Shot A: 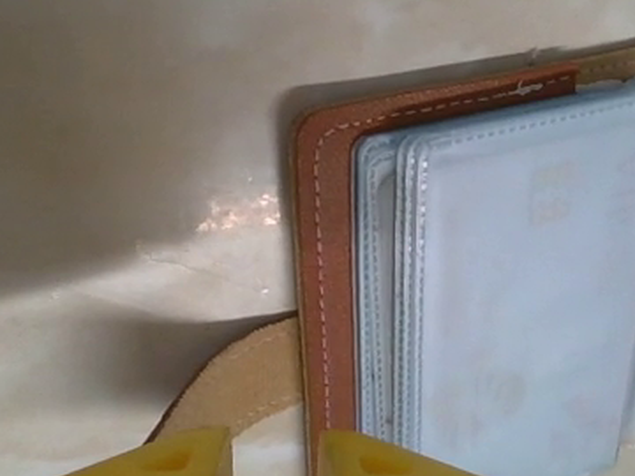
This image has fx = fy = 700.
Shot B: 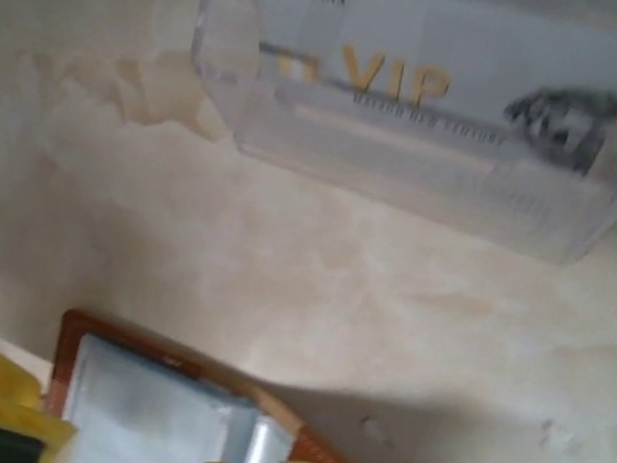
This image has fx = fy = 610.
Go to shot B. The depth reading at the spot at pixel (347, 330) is 18.8 cm.
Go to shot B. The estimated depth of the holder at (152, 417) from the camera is 19.6 cm.
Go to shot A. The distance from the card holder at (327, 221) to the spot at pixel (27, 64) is 5.5 cm.
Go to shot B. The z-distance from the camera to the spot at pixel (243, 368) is 19.9 cm.
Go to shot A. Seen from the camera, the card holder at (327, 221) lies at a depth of 12.3 cm.
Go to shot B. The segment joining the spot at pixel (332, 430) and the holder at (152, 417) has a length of 6.0 cm.
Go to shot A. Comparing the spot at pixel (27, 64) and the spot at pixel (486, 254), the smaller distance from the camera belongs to the spot at pixel (27, 64).
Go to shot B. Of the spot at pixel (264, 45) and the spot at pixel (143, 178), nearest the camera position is the spot at pixel (264, 45).
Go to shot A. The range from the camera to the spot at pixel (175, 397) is 13.2 cm.
